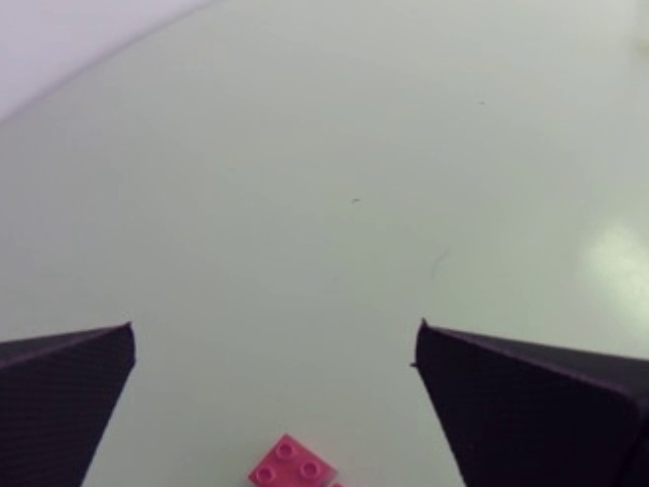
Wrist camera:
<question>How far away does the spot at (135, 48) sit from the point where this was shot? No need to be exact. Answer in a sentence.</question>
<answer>The camera is separated from the spot at (135, 48) by 0.58m.</answer>
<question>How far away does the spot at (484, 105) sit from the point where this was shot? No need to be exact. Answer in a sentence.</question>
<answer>The camera is separated from the spot at (484, 105) by 0.35m.</answer>
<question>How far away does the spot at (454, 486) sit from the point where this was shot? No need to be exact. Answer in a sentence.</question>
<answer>The camera is separated from the spot at (454, 486) by 0.20m.</answer>
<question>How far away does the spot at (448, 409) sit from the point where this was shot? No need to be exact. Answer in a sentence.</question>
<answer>The camera is separated from the spot at (448, 409) by 0.10m.</answer>
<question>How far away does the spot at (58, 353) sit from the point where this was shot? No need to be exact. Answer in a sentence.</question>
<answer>The camera is separated from the spot at (58, 353) by 0.07m.</answer>
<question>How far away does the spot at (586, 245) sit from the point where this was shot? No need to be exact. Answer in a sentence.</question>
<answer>The camera is separated from the spot at (586, 245) by 0.26m.</answer>
